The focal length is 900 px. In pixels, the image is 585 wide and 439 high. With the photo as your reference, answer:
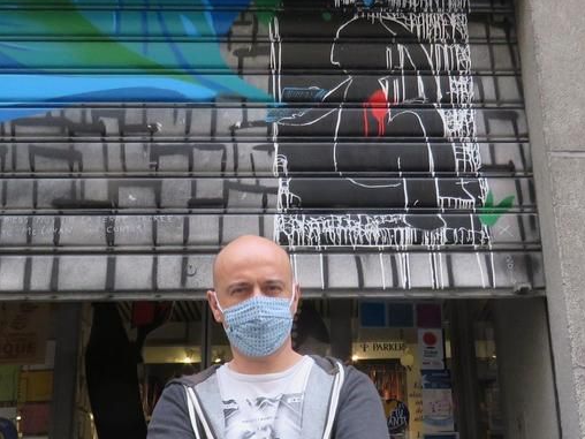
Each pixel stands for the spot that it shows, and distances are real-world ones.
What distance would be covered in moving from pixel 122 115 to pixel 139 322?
2.22 meters

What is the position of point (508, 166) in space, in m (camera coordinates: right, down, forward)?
(0.91, -0.22, 3.78)

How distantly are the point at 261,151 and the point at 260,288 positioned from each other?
1230mm

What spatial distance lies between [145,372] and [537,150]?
117 inches

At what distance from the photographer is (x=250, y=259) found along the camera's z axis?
266 centimetres

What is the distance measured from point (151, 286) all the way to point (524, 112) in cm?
175

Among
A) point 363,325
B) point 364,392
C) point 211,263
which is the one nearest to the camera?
point 364,392

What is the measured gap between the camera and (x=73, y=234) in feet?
11.8

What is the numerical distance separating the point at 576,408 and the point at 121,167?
78.8 inches

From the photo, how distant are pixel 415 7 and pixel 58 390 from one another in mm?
3105

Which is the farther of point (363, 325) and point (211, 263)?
point (363, 325)

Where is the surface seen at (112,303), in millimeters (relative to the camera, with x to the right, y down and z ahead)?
(-1124, 525, 5649)

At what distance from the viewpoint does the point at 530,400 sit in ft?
12.4

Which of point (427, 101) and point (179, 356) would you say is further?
point (179, 356)

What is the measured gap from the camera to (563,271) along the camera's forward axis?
340 centimetres

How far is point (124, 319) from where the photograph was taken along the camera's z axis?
568 cm

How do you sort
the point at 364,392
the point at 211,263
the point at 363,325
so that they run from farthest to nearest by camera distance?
the point at 363,325 → the point at 211,263 → the point at 364,392

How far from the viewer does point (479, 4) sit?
13.3 ft

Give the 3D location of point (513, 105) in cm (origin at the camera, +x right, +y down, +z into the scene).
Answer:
(96, -50, 390)

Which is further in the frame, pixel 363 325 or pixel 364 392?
pixel 363 325

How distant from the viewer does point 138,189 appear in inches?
145

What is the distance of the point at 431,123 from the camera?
385 cm

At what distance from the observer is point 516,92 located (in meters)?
3.92
